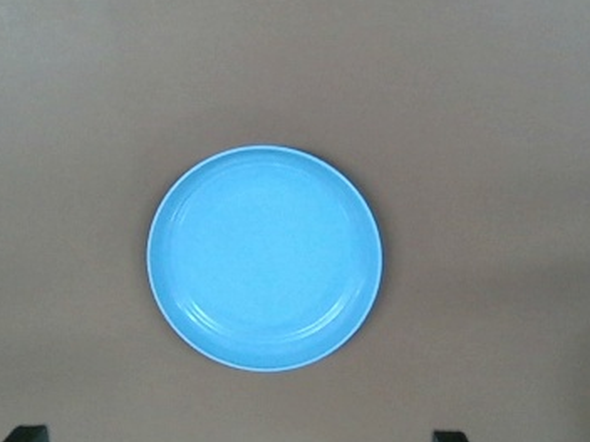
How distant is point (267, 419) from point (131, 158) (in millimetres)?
271

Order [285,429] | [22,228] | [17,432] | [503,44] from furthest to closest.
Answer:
[285,429], [22,228], [503,44], [17,432]

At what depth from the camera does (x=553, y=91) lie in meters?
0.536

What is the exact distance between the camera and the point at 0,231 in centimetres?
57.3

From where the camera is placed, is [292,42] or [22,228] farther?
[22,228]

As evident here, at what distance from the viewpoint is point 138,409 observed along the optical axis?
60.8cm

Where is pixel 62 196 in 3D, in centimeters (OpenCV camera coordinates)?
(-20.3, -2.1, 56.5)

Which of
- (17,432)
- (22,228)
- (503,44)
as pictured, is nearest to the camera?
(17,432)

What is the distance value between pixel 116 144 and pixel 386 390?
0.328m

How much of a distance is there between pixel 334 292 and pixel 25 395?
30.8 cm

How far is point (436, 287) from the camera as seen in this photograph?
0.576 metres

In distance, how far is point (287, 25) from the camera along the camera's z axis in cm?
52.9

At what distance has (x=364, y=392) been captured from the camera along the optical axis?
60.0 centimetres

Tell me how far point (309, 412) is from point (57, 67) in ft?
1.245

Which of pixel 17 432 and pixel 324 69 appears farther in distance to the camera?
pixel 324 69

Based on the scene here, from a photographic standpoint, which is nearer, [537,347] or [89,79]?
[89,79]

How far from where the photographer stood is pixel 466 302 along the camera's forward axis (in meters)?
0.578

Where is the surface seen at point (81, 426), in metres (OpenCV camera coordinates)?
(-0.202, 0.194, 0.613)

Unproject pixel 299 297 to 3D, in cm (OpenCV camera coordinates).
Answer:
(0.4, 6.7, 57.2)

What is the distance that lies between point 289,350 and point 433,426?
6.17 inches

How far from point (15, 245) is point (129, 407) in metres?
0.183

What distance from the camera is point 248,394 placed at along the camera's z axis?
603mm

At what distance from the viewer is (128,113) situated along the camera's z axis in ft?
1.795
